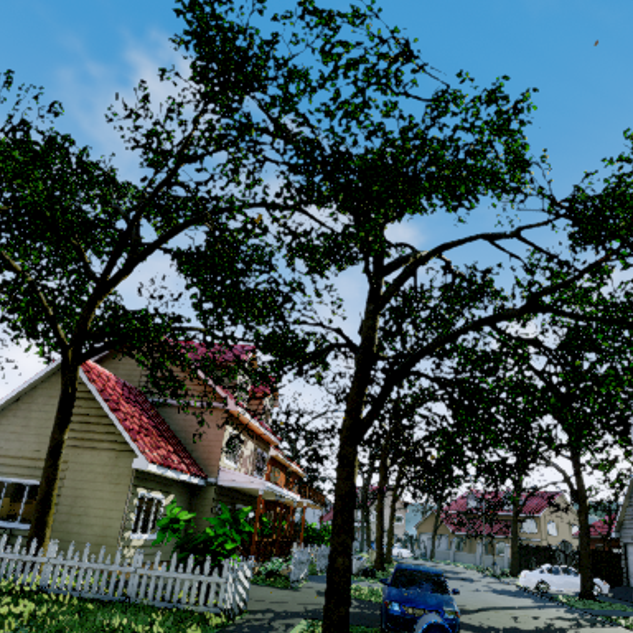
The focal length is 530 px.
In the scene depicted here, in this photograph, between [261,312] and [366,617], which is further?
[366,617]

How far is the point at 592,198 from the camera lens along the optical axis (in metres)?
12.0

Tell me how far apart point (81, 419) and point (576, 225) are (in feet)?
49.9

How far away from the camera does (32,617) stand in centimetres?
904

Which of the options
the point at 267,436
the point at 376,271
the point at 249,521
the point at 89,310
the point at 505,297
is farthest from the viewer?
the point at 267,436

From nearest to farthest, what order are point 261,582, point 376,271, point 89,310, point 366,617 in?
point 376,271
point 366,617
point 89,310
point 261,582

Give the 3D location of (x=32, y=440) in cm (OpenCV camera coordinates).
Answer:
(-896, 398, 1680)

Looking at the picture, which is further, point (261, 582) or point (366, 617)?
point (261, 582)

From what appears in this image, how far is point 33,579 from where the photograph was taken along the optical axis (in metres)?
11.3

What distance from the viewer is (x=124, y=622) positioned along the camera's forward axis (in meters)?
9.09

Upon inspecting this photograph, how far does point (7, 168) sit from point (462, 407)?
11.9 metres

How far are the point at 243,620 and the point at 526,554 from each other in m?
42.7

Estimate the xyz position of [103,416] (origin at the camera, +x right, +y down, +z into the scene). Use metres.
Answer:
(-6.74, 3.21, 16.81)

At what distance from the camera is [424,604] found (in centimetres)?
1100

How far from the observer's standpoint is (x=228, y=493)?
71.9 ft

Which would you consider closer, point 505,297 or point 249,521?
point 505,297

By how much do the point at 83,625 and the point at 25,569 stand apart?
11.7 ft

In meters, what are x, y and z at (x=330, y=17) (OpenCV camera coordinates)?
(0.21, -4.15, 7.62)

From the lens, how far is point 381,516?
32.5 meters

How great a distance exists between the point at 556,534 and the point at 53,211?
229 ft

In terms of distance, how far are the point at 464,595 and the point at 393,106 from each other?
71.4 ft

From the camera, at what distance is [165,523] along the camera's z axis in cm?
1226

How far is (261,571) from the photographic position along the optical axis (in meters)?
19.9
